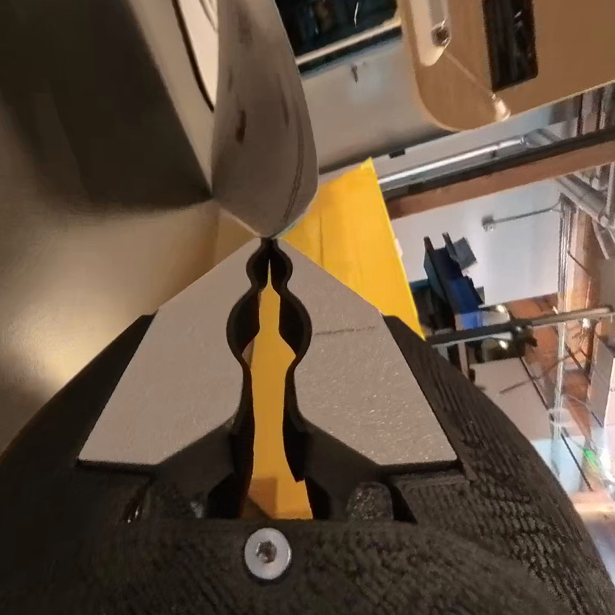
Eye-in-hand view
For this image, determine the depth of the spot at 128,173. 156 millimeters.
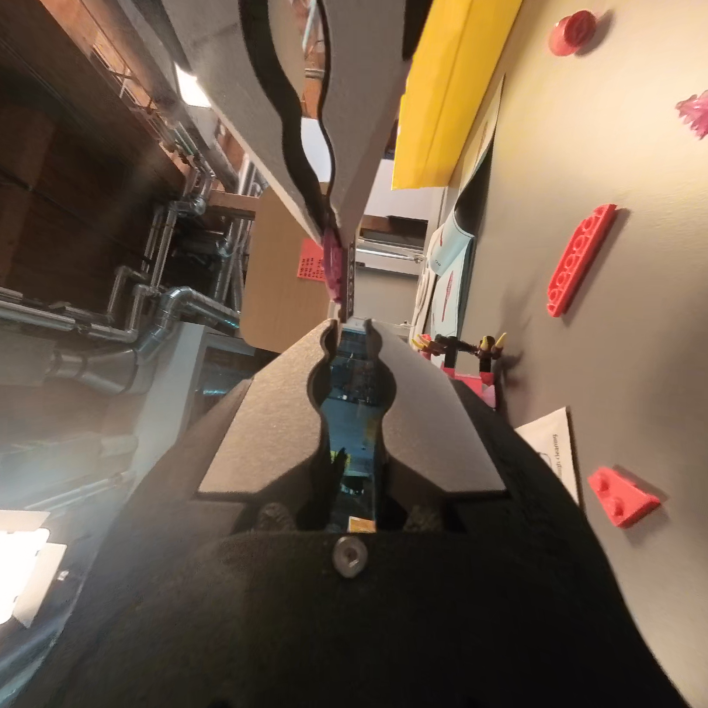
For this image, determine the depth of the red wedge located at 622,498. 90 millimeters.
